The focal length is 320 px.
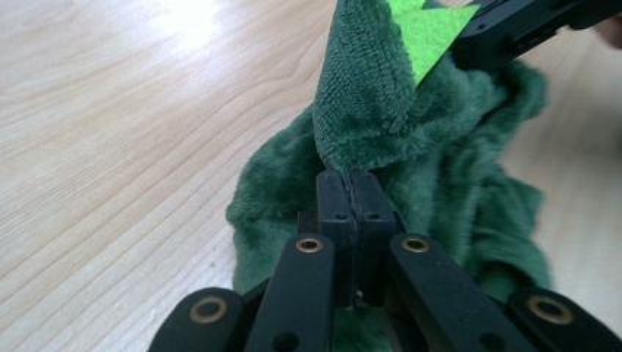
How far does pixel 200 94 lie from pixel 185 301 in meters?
0.174

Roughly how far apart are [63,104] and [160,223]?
0.335ft

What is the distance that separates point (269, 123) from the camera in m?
0.203

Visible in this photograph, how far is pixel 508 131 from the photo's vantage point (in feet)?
0.529

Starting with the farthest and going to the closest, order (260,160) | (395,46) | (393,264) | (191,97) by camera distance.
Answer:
(191,97), (260,160), (395,46), (393,264)

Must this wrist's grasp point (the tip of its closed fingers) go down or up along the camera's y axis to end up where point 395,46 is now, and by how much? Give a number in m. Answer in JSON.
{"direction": "up", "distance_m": 0.047}

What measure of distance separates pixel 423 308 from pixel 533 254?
0.103 metres

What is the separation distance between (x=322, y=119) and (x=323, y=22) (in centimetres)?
18.3

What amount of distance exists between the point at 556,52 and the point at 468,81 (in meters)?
0.222

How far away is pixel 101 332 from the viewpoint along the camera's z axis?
0.456 feet

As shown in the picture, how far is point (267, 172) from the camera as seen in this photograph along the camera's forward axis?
126mm

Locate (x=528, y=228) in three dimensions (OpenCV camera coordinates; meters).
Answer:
(0.108, 0.026, 0.157)

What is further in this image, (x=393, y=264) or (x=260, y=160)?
(x=260, y=160)

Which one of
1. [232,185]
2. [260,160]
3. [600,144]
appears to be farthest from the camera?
[600,144]

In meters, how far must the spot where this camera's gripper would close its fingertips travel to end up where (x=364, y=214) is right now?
0.033

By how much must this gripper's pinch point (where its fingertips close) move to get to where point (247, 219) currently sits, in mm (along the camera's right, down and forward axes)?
(-34, 9, 6)

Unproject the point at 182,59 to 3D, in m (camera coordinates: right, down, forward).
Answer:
(-0.090, -0.081, 0.221)

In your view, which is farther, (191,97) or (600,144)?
(600,144)

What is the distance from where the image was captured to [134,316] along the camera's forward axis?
0.144m

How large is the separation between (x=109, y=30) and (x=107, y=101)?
6.7cm

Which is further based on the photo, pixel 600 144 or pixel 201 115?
pixel 600 144

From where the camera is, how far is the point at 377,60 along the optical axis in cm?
9.8

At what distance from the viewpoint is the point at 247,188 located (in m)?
0.127

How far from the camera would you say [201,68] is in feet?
0.719

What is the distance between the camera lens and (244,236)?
0.121 m

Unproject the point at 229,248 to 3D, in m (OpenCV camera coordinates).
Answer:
(-0.042, 0.037, 0.164)

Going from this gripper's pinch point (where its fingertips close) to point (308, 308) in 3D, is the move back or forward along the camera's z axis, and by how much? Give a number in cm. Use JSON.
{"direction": "back", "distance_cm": 6.0}
